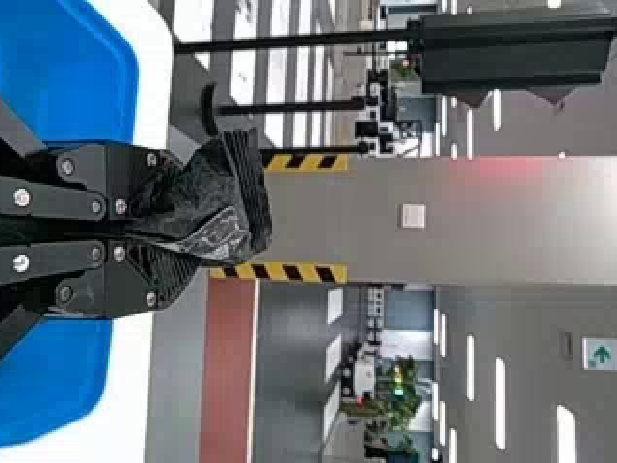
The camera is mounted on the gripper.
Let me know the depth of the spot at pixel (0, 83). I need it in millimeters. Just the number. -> 363
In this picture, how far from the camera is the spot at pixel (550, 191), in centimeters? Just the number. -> 211.2
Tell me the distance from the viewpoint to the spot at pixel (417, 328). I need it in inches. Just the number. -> 523.2
